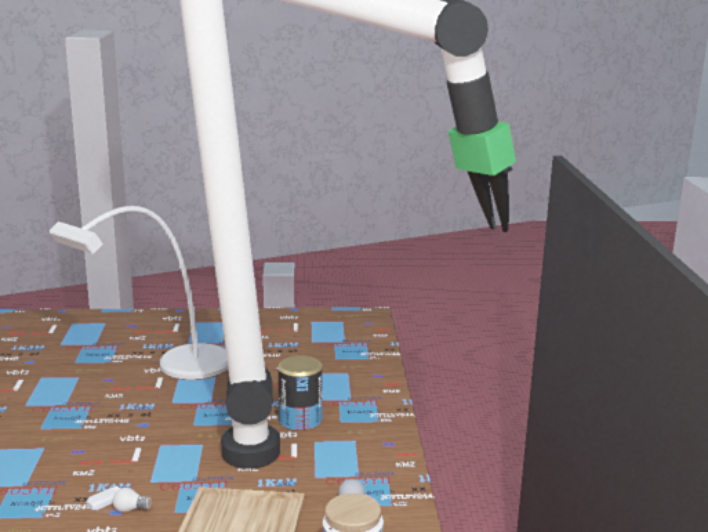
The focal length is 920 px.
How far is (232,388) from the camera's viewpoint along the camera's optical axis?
1409 millimetres

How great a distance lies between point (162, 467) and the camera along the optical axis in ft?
4.764

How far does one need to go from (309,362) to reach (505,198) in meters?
0.450

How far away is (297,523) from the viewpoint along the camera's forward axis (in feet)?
4.303

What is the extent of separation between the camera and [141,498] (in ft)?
4.373

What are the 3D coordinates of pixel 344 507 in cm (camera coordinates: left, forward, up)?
(1.2, 117.1, -30.9)

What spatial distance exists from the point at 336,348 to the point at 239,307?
52.5cm

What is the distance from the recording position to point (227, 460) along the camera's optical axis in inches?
57.35

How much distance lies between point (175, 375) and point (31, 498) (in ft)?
1.331

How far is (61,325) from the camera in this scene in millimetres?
1959

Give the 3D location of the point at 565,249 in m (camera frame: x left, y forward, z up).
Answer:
(-0.442, 1.895, 0.035)

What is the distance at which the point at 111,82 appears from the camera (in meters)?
2.741

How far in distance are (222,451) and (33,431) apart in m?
0.334

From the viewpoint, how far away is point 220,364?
1756mm

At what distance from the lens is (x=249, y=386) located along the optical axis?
140.4cm

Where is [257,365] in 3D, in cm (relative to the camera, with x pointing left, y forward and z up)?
(14.7, 141.3, -15.2)
